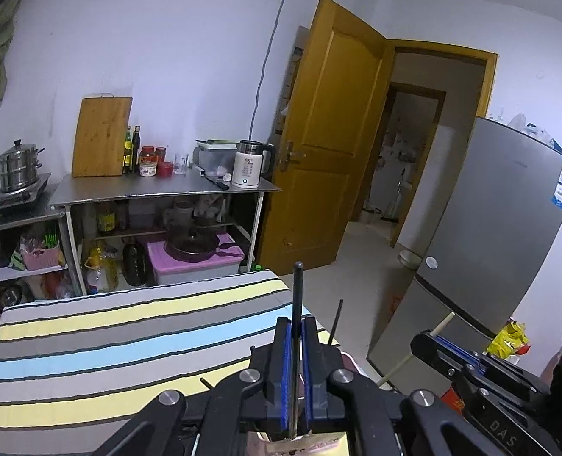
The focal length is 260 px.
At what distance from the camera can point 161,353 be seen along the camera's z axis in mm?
401

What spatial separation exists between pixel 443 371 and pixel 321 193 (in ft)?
5.67

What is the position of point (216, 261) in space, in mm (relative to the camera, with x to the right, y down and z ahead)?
(-353, 177, 1382)

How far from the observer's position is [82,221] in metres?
1.12

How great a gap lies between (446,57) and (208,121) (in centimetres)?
171.7

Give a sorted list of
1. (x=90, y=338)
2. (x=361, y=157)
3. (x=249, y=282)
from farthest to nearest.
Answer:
(x=361, y=157), (x=249, y=282), (x=90, y=338)

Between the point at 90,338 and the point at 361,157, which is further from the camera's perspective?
the point at 361,157

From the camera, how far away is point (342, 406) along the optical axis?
6.3 cm

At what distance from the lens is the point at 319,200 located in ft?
6.01

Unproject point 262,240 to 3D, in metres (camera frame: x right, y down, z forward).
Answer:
(-0.122, 0.082, 1.685)

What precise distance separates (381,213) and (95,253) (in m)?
3.60

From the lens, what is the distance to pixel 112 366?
341mm

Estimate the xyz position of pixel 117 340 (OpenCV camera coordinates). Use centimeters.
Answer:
(-32.2, 20.4, 39.6)

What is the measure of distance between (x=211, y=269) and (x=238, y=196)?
561mm

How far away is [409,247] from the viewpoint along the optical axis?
9.303ft

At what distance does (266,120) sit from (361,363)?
1673 millimetres

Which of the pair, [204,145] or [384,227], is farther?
[384,227]

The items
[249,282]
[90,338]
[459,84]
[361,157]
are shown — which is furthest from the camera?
[459,84]

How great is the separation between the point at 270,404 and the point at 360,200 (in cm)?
349.5

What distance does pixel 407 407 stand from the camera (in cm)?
5.6

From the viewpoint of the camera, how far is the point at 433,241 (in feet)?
3.26

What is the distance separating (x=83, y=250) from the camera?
114.9cm
